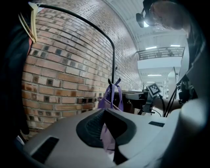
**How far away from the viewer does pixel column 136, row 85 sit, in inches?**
About 92 in from the camera.

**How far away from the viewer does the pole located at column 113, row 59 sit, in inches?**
About 16 in from the camera.

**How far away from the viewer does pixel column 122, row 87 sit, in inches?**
About 41 in from the camera.

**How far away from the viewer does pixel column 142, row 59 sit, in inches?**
About 122 in from the camera.

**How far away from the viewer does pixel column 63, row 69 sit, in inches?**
About 12 in from the camera.

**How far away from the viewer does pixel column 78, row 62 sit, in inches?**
About 16 in from the camera.

